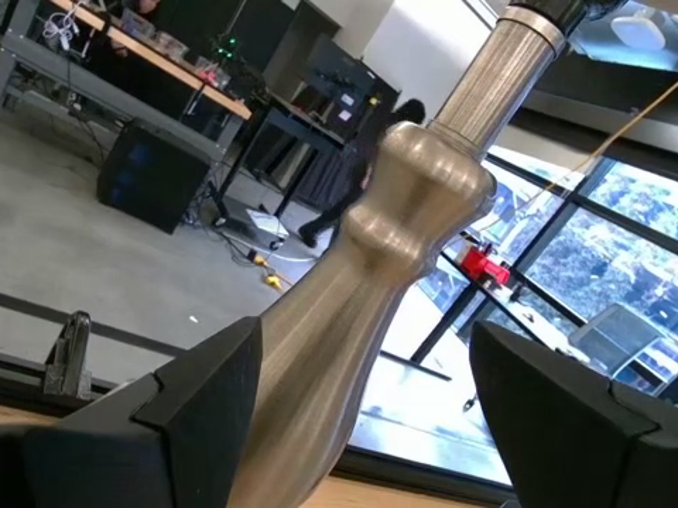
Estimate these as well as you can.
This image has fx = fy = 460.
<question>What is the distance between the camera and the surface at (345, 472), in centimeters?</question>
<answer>It's roughly 37.3 centimeters from the lens.</answer>
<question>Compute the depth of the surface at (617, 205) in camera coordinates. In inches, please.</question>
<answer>Approximately 146.0 inches.</answer>
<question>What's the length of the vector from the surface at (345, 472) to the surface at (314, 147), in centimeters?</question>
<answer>313.0 centimeters or so.</answer>
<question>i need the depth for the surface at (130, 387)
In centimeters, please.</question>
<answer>I'd estimate 6.8 centimeters.</answer>
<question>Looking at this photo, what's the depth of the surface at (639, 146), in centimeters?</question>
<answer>The surface at (639, 146) sits about 361.1 centimeters away.</answer>
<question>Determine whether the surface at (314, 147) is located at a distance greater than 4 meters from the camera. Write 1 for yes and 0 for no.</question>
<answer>0</answer>
